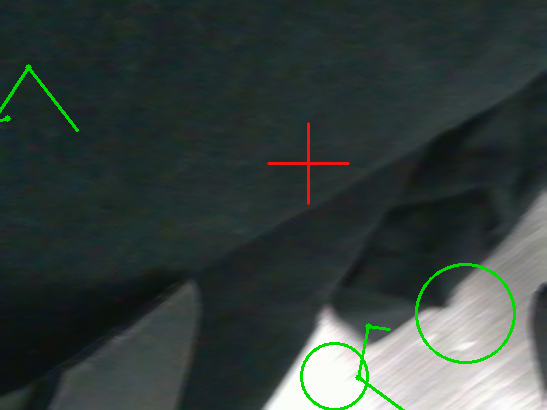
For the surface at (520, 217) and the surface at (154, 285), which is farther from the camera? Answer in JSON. {"answer": "surface at (520, 217)"}
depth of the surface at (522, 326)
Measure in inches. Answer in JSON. {"answer_in": 9.2}
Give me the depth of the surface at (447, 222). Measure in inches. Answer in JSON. {"answer_in": 8.9}
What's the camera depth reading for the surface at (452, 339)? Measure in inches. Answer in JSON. {"answer_in": 9.9}
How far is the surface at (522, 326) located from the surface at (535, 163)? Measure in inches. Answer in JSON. {"answer_in": 2.8}
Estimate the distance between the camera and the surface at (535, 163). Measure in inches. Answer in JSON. {"answer_in": 8.8}
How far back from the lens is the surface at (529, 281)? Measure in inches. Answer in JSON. {"answer_in": 9.2}
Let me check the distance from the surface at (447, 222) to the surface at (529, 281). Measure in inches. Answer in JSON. {"answer_in": 1.9}
